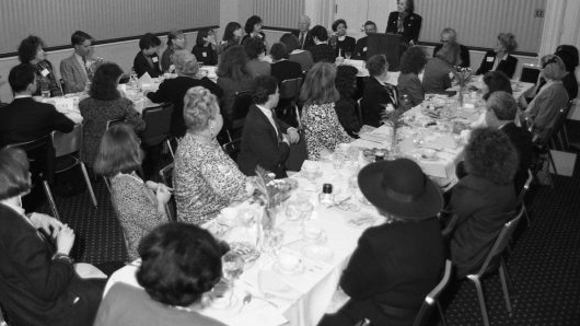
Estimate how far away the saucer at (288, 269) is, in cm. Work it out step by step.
Endpoints: (274, 268), (303, 268)
Physical size ≈ 13.8 cm
Apparent size = 303 − 274 = 29 px
Focal length ≈ 550 px
Depth = focal length × physical size / apparent size = 550 × 13.8 / 29 = 261.7 cm
